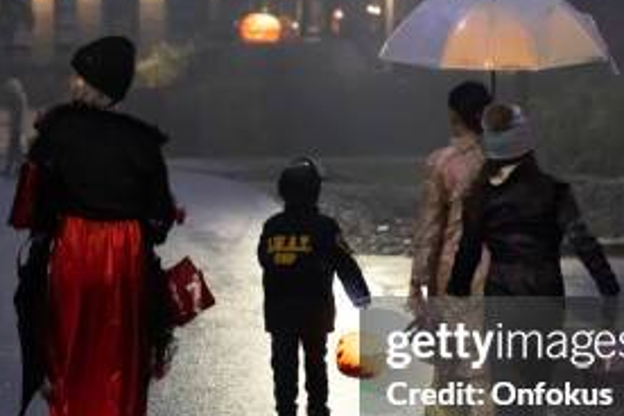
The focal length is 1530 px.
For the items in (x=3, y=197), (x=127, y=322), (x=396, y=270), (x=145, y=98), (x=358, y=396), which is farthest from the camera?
(x=145, y=98)

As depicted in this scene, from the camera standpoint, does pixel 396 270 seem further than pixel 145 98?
No

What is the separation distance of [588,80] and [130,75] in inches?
1039

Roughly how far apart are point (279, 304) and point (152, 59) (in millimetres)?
36435

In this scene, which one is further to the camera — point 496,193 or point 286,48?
point 286,48

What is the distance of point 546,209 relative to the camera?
6.18m

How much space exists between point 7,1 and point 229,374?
42.7 m

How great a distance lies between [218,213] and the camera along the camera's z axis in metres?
21.0

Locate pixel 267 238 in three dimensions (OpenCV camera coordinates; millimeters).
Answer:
(-214, 148, 7436)

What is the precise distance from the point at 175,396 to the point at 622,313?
4.04 meters

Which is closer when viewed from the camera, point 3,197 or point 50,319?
point 50,319

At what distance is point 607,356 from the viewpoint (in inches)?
336

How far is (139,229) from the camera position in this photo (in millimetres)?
5818

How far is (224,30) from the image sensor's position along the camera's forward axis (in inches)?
1865

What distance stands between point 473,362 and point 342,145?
113 feet

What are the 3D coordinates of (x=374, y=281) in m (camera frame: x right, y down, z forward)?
(0.56, 0.67, 14.04)

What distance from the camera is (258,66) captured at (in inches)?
1676

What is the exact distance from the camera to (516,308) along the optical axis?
248 inches

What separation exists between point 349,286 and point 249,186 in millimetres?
19697

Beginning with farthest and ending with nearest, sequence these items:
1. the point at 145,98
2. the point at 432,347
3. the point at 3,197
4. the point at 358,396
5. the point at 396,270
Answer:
1. the point at 145,98
2. the point at 3,197
3. the point at 396,270
4. the point at 358,396
5. the point at 432,347

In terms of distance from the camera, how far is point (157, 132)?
19.3ft

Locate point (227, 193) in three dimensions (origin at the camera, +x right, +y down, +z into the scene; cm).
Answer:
(-138, -24, 2496)

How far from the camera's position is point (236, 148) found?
40.4 metres
